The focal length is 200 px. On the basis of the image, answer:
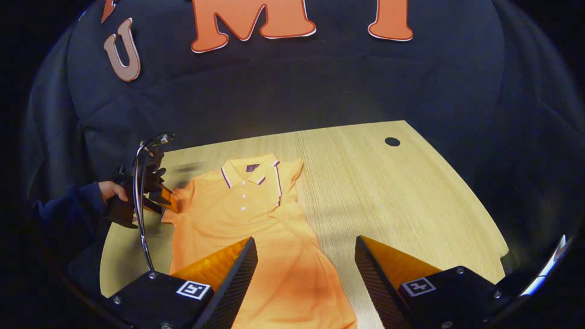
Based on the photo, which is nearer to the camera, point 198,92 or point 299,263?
point 299,263

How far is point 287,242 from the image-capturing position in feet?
1.11

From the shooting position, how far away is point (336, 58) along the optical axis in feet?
1.57

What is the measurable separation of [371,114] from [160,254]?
81.3 centimetres

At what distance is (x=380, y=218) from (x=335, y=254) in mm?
129

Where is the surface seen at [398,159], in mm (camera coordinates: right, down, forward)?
(308, -16, 504)

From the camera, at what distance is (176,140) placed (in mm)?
690

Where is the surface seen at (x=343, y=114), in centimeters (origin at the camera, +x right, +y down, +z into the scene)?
(18.1, -20.3, 65.0)

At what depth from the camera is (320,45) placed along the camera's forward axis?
44.4 cm

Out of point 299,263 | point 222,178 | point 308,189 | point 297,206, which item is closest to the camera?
point 299,263

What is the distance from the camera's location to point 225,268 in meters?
0.10

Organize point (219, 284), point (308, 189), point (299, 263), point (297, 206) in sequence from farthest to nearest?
point (308, 189) > point (297, 206) > point (299, 263) > point (219, 284)

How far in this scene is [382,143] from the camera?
22.75 inches

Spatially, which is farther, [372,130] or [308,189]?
[372,130]

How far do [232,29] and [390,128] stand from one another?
0.65m

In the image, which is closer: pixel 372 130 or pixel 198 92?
pixel 198 92

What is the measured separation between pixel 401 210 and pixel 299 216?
0.22 m

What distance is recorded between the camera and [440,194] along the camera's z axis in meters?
0.37

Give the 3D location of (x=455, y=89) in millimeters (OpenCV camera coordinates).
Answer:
(600, -312, 475)

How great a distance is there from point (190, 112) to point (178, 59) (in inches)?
8.88

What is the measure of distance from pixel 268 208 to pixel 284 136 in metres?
0.35

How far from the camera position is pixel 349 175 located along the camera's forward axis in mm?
483

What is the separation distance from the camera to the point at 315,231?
1.180 ft
